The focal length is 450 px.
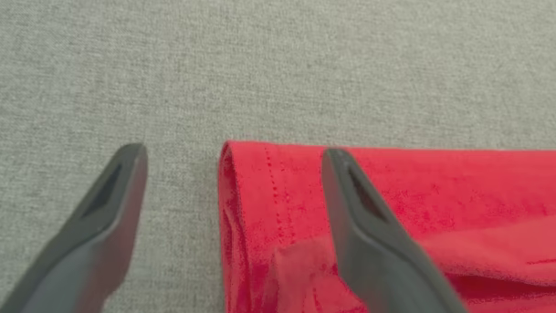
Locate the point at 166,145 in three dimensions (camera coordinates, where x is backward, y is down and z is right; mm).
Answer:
(-166, -5, -42)

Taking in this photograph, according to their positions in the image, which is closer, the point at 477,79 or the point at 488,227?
the point at 488,227

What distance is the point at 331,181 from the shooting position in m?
0.10

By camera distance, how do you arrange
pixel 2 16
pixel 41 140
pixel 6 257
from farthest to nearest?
pixel 2 16
pixel 41 140
pixel 6 257

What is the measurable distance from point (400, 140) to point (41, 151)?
0.15 m

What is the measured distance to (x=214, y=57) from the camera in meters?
0.19

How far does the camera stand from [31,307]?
0.06 m

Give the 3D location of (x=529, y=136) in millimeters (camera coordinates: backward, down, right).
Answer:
(-225, -10, 118)

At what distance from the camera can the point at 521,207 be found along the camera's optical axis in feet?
0.61

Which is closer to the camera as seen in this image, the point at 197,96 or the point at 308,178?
the point at 308,178

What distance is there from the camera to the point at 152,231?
0.489 feet

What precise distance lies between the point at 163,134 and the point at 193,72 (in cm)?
3.4

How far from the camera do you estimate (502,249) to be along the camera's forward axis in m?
0.17

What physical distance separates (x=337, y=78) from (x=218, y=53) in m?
0.06

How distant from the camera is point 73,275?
2.64 inches

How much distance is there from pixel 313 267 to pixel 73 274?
0.279 ft

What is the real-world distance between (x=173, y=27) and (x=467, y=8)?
176 millimetres

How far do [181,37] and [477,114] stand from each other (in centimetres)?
14.4

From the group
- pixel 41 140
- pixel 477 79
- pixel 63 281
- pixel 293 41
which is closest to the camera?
pixel 63 281

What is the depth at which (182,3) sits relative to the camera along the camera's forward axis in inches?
8.11

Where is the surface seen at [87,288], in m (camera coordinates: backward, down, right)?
(-0.069, 0.021, -0.030)

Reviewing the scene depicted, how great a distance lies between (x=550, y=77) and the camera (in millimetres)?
255

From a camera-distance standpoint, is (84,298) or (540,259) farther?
(540,259)
